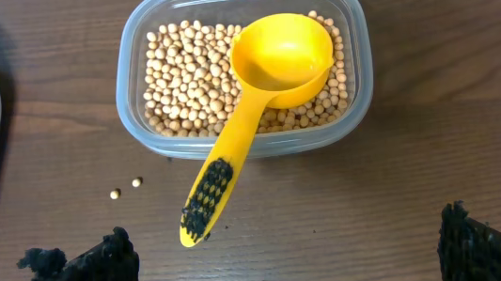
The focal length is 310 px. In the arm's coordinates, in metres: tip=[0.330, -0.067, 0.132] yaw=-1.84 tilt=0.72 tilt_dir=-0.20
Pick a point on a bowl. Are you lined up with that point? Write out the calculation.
Bowl: pixel (227, 1)
Spot straight below the gripper: (287, 241)
Error right in the image ≈ -0.039 m
Error up in the image ≈ 0.160 m
Image right, in the arm's axes = (cos(yaw), sin(yaw)) = (cos(-1.84), sin(-1.84)) = (-0.266, -0.964)
Image up, in the arm's axes = (-sin(yaw), cos(yaw)) = (0.964, -0.266)
Move = error right * image right + error up * image up = -0.039 * (-0.266, -0.964) + 0.160 * (0.964, -0.266) = (0.165, -0.005) m
Target = tip + move = (0.330, -0.067) + (0.165, -0.005) = (0.495, -0.072) m
Length of the move = sqrt(0.165^2 + (-0.005)^2) = 0.165 m
Lined up (within 0.02 m)? 0.165 >= 0.02, so no
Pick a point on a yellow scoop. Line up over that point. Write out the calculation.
Yellow scoop: pixel (282, 61)
Spot straight below the gripper: (287, 241)
Error right in the image ≈ -0.002 m
Error up in the image ≈ 0.122 m
Image right, in the arm's axes = (cos(yaw), sin(yaw)) = (cos(-1.84), sin(-1.84)) = (-0.266, -0.964)
Image up, in the arm's axes = (-sin(yaw), cos(yaw)) = (0.964, -0.266)
Move = error right * image right + error up * image up = -0.002 * (-0.266, -0.964) + 0.122 * (0.964, -0.266) = (0.118, -0.031) m
Target = tip + move = (0.330, -0.067) + (0.118, -0.031) = (0.448, -0.098) m
Length of the move = sqrt(0.118^2 + (-0.031)^2) = 0.122 m
Lined up to begin with (within 0.02 m)? 0.122 >= 0.02, so no
